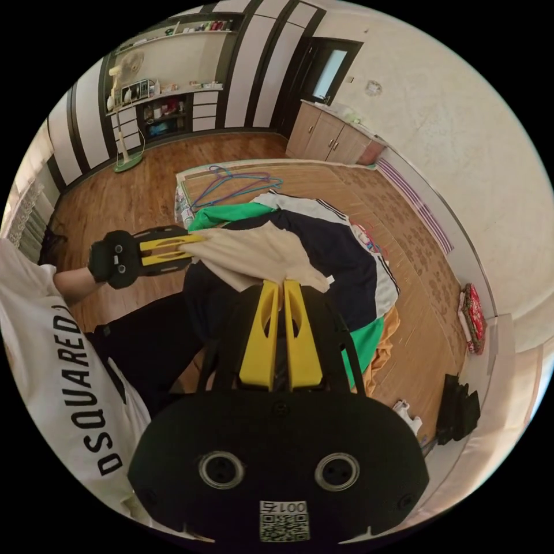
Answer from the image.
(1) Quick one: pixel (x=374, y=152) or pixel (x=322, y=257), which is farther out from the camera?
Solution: Pixel (x=374, y=152)
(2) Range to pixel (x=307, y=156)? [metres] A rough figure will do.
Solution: 1.67 m
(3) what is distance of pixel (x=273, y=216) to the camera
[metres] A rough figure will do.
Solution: 0.51 m
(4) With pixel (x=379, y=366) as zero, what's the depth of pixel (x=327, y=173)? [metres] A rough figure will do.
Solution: 0.48 m
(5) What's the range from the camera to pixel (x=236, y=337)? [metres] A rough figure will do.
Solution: 0.07 m
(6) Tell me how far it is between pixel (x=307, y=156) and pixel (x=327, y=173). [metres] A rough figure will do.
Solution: 1.13 m
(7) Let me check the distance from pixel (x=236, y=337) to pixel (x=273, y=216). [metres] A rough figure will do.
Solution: 0.50 m
